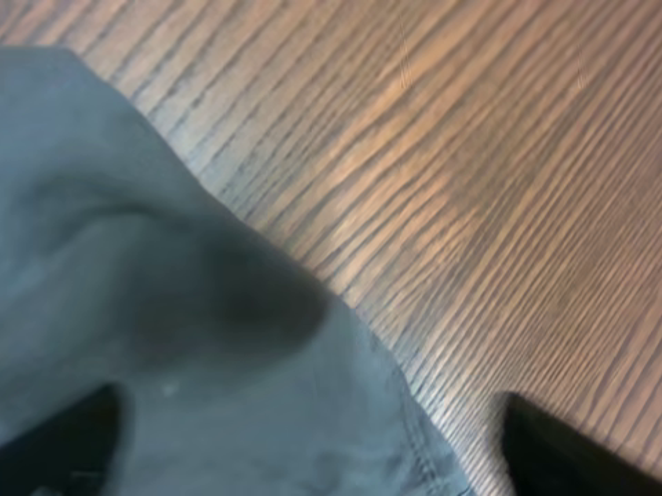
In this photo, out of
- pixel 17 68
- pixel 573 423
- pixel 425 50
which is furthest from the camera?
pixel 573 423

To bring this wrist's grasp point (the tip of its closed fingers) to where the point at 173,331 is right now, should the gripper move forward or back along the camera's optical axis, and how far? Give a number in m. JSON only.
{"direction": "forward", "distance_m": 0.067}

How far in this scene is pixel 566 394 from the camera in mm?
207

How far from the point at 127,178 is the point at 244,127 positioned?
0.152 ft

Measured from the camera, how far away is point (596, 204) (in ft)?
0.680

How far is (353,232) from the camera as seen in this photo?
0.179 meters

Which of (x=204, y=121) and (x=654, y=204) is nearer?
(x=204, y=121)

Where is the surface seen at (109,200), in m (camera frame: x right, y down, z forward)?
(-0.079, -0.017, 0.155)

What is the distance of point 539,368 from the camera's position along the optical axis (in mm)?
203

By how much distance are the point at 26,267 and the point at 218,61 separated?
10.0cm

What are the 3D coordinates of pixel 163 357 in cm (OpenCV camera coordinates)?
(-6.2, 4.0, 16.2)

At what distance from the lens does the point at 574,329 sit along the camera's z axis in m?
0.207

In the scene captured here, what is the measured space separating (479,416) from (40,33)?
22.5 centimetres

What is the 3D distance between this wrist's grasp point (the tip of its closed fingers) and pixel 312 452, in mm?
95

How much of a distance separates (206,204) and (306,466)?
110 mm

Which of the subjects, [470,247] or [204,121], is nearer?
[204,121]

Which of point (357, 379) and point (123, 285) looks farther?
point (357, 379)

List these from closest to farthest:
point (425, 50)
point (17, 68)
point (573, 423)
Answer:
1. point (17, 68)
2. point (425, 50)
3. point (573, 423)

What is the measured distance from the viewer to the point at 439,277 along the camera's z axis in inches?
7.44

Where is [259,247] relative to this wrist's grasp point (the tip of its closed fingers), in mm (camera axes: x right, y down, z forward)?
(-22, -34, 75)

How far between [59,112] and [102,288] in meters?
0.063

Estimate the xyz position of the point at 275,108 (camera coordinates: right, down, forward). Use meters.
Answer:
(-0.021, -0.053, 0.170)

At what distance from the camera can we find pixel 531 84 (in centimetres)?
19.7

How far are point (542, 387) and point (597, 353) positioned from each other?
3.2cm

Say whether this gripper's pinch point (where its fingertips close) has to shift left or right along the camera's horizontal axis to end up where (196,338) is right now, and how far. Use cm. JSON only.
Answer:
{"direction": "left", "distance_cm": 4.5}

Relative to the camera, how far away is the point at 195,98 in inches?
6.38

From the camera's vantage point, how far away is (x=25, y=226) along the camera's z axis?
0.149 m
